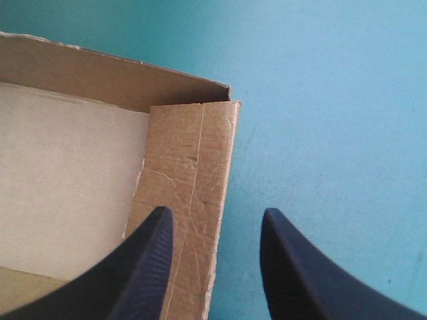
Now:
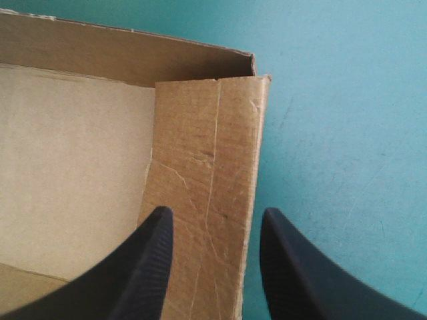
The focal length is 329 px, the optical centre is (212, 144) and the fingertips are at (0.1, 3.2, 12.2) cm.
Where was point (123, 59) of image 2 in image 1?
[125, 85]
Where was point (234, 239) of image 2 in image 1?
[211, 218]
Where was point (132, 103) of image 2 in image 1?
[123, 124]
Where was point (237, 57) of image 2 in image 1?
[218, 88]
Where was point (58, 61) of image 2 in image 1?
[64, 84]
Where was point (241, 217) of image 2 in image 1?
[217, 200]
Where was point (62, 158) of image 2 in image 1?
[56, 168]
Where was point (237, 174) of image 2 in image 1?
[215, 170]
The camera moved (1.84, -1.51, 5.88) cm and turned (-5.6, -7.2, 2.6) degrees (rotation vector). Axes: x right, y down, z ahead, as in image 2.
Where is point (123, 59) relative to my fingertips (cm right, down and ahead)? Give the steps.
Match in image 1: (125, 85)
Lens distortion: small
Without the rotation = (125, 85) rotated by (5.6, 7.2, -2.6) degrees = (163, 56)
Disparity in x = 163 - 123 = 40 px
Pixels from centre = 163 - 212 = -49 px
Depth = (focal length * move right - pixels from centre * move ahead) / disparity = (329 * 1.84 - (-49) * 5.88) / 40 = (605.36 - (-288.12)) / 40 = 893.48 / 40 = 22.3 cm
Right of the camera = (x - centre x) * depth / focal length = (123 - 212) * 22.3 / 329 = -6.0 cm
Down from the camera = (y - centre y) * depth / focal length = (59 - 144) * 22.3 / 329 = -5.8 cm
From the fingertips = (right, down, depth) - fingertips = (-6.0, -5.8, 22.3) - (0.1, 3.2, 12.2) = (-6.1, -9.0, 10.1) cm
Is that point where the fingertips would close? no
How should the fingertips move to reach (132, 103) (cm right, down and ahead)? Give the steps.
Match in image 1: (123, 124)
Lens distortion: small
Without the rotation = (123, 124) rotated by (5.6, 7.2, -2.6) degrees = (164, 95)
Disparity in x = 164 - 132 = 32 px
Pixels from centre = 164 - 212 = -48 px
Depth = (focal length * move right - pixels from centre * move ahead) / disparity = (329 * 1.84 - (-48) * 5.88) / 32 = (605.36 - (-282.24)) / 32 = 887.6 / 32 = 27.7 cm
Right of the camera = (x - centre x) * depth / focal length = (132 - 212) * 27.7 / 329 = -6.7 cm
Down from the camera = (y - centre y) * depth / focal length = (103 - 144) * 27.7 / 329 = -3.5 cm
From the fingertips = (right, down, depth) - fingertips = (-6.7, -3.5, 27.7) - (0.1, 3.2, 12.2) = (-6.8, -6.7, 15.5) cm
Is that point where the fingertips would close? no
